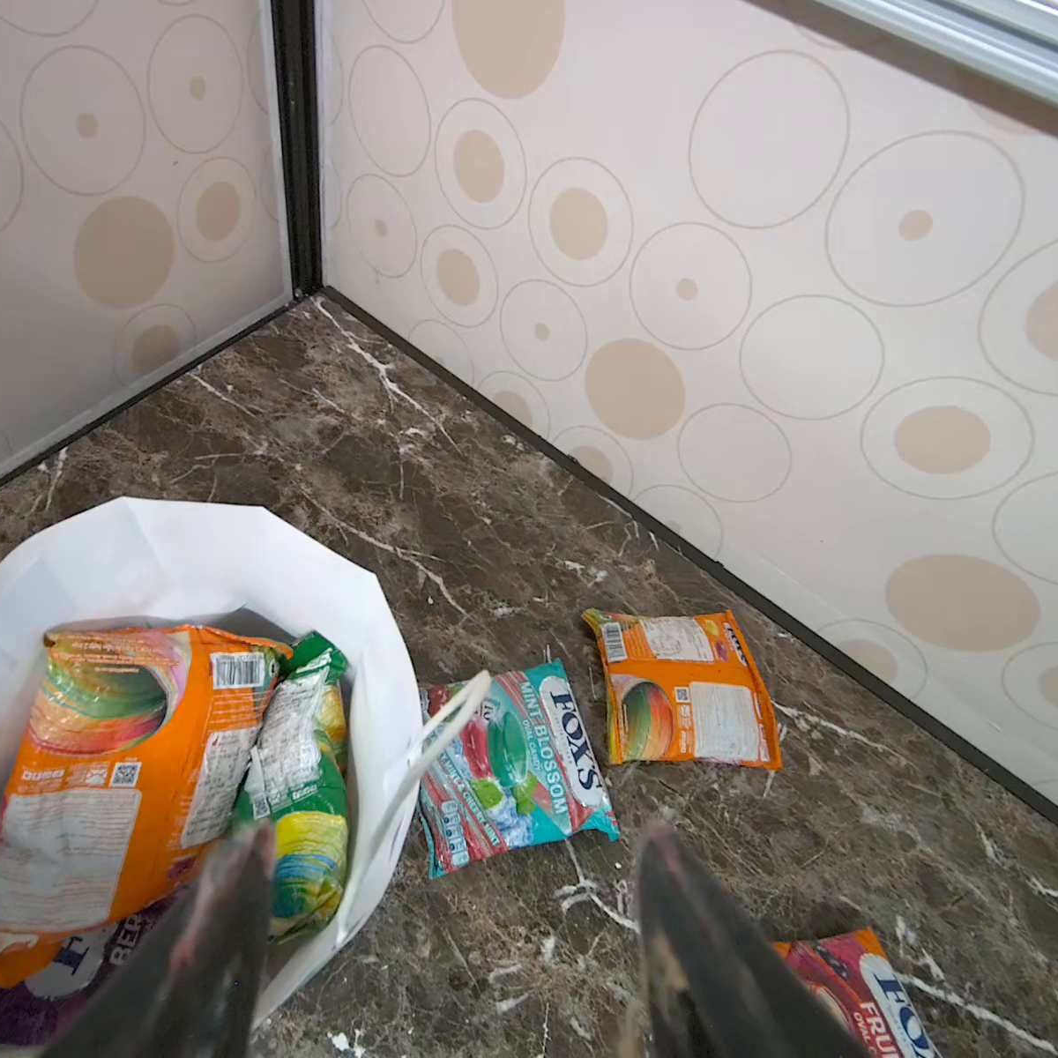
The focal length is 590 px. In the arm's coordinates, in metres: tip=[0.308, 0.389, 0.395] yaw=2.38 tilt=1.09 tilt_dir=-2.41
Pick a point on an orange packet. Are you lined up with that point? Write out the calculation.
Orange packet: pixel (120, 760)
Going straight down, the gripper lands at: (368, 950)
Offset right in the image: about -0.126 m
Offset up in the image: about 0.065 m
Image right, in the arm's axes = (cos(yaw), sin(yaw)) = (cos(2.38), sin(2.38)) = (-0.724, 0.690)
Image up, in the arm's axes = (-sin(yaw), cos(yaw)) = (-0.690, -0.724)
Move = offset right * image right + offset up * image up = -0.126 * (-0.724, 0.690) + 0.065 * (-0.690, -0.724) = (0.046, -0.134) m
New position = tip + move = (0.308, 0.389) + (0.046, -0.134) = (0.354, 0.255) m
Length of the move = sqrt(0.046^2 + (-0.134)^2) = 0.142 m
Lined up (within 0.02 m)? 0.142 >= 0.02, so no
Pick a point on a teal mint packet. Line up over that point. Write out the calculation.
Teal mint packet: pixel (512, 760)
Going straight down, the gripper lands at: (368, 950)
Offset right in the image: about 0.100 m
Offset up in the image: about 0.110 m
Image right, in the arm's axes = (cos(yaw), sin(yaw)) = (cos(2.38), sin(2.38)) = (-0.724, 0.690)
Image up, in the arm's axes = (-sin(yaw), cos(yaw)) = (-0.690, -0.724)
Move = offset right * image right + offset up * image up = 0.100 * (-0.724, 0.690) + 0.110 * (-0.690, -0.724) = (-0.148, -0.011) m
New position = tip + move = (0.308, 0.389) + (-0.148, -0.011) = (0.160, 0.378) m
Length of the move = sqrt((-0.148)^2 + (-0.011)^2) = 0.148 m
Already lined up (within 0.02 m)? 0.148 >= 0.02, so no
